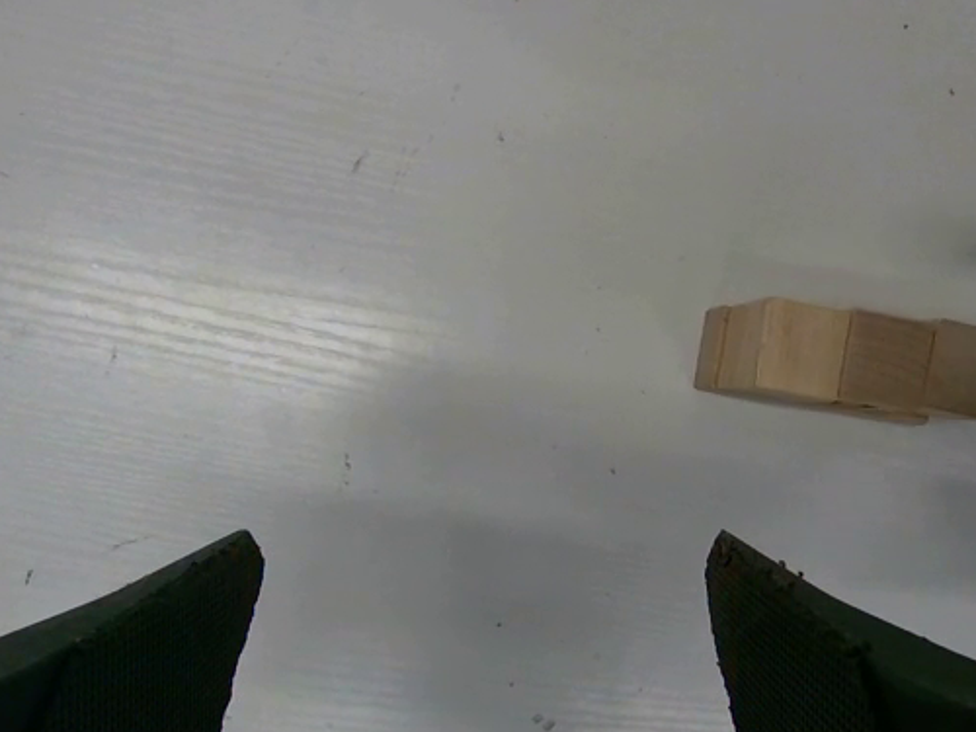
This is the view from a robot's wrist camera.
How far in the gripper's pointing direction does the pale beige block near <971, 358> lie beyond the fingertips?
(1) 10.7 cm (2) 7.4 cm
1

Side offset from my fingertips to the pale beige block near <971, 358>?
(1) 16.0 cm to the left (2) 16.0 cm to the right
2

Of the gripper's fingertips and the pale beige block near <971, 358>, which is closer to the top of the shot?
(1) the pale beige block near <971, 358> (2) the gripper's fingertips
1

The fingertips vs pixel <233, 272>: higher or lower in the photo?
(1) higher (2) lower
2

